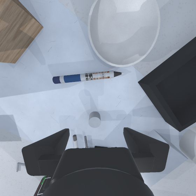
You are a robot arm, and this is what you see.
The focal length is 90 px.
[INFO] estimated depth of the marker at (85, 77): 148 millimetres
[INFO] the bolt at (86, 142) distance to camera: 195 millimetres
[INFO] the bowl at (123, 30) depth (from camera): 137 millimetres
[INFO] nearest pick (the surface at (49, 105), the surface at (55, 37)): The surface at (55, 37)
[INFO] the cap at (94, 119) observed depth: 160 millimetres
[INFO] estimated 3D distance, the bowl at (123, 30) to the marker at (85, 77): 92 millimetres
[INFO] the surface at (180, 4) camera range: 134 millimetres
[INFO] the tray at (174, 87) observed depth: 168 millimetres
